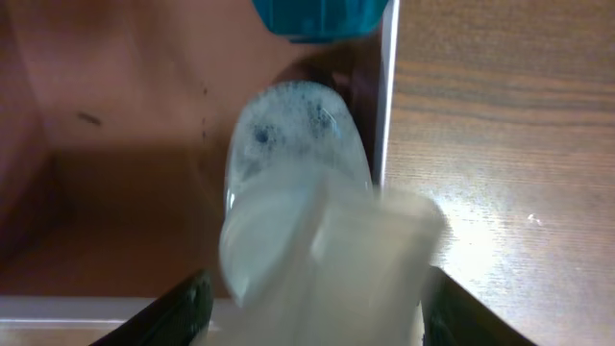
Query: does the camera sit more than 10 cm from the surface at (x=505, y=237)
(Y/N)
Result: Y
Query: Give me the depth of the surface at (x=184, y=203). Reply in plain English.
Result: It's 21 cm away.
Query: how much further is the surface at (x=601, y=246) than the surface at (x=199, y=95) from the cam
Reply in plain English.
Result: My estimate is 4 cm.
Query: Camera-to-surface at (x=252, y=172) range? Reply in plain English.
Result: Depth: 10 cm.
